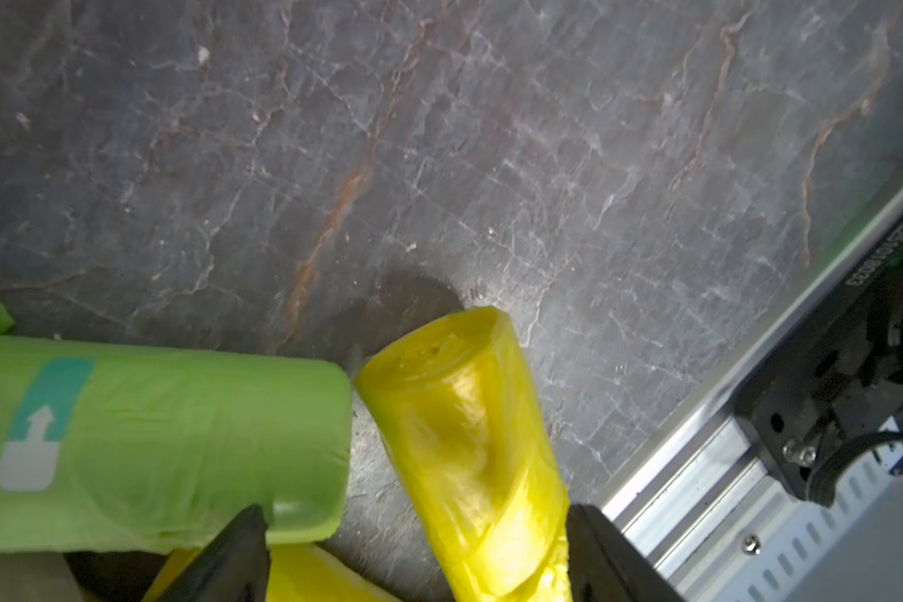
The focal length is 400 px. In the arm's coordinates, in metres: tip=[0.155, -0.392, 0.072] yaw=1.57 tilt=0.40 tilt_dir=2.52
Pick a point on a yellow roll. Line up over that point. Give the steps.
Yellow roll: at (467, 431)
Going straight down, the gripper lands at: (373, 424)
Gap right in the image ~ 0.018 m
Gap up in the image ~ 0.017 m
Image right, in the arm's axes = (cos(yaw), sin(yaw)) = (cos(1.57), sin(1.57)) = (0.001, 1.000)
Image up, in the arm's axes = (-sin(yaw), cos(yaw)) = (-1.000, 0.001)
Move = gap right * image right + gap up * image up = 0.018 * (0.001, 1.000) + 0.017 * (-1.000, 0.001) = (-0.017, 0.018) m
Target = tip + move = (0.155, -0.392) + (-0.017, 0.018) = (0.138, -0.374) m
Distance to move = sqrt((-0.017)**2 + 0.018**2) = 0.025 m
Lined up before moving (within 0.02 m)? 0.025 >= 0.02, so no
